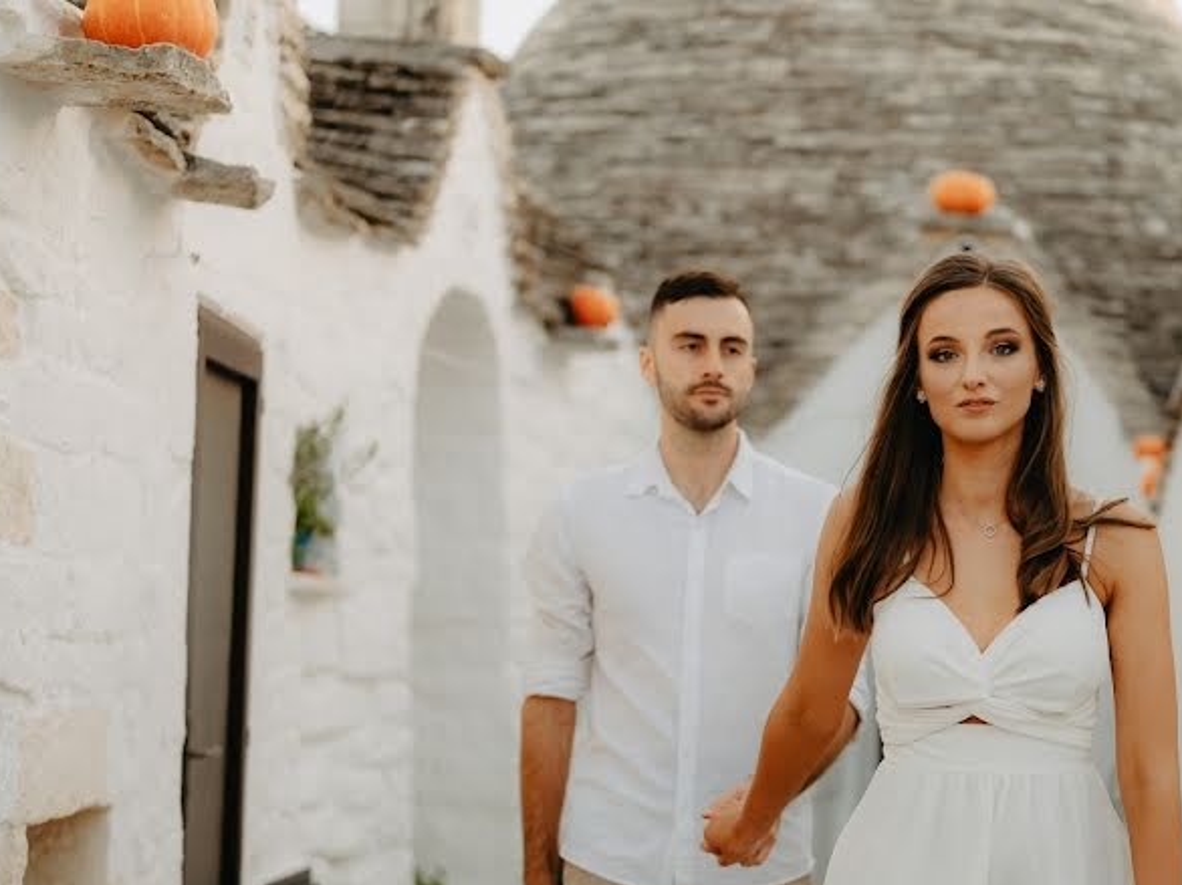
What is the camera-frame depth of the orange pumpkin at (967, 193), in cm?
987.5
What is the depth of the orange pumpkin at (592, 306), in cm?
933.6
